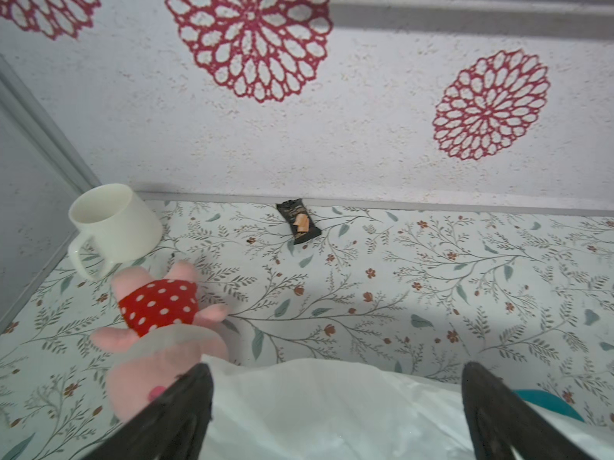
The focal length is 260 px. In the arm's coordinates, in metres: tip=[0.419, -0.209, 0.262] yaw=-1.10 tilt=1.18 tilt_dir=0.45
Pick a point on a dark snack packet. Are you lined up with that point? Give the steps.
Dark snack packet: pixel (293, 211)
Spot straight below the gripper: (334, 437)
Gap right in the picture ≈ -0.080 m
Gap up in the picture ≈ 0.299 m
Picture right, in the arm's axes = (cos(yaw), sin(yaw)) = (cos(-1.10), sin(-1.10)) = (0.454, -0.891)
Picture up, in the arm's axes = (-sin(yaw), cos(yaw)) = (0.891, 0.454)
Move = gap right × picture right + gap up × picture up = -0.080 × (0.454, -0.891) + 0.299 × (0.891, 0.454) = (0.230, 0.207) m
Target = tip + move = (0.419, -0.209) + (0.230, 0.207) = (0.649, -0.002) m
Length of the move = √(0.230² + 0.207²) = 0.309 m
Lined up (within 0.02 m)? 0.309 ≥ 0.02, so no
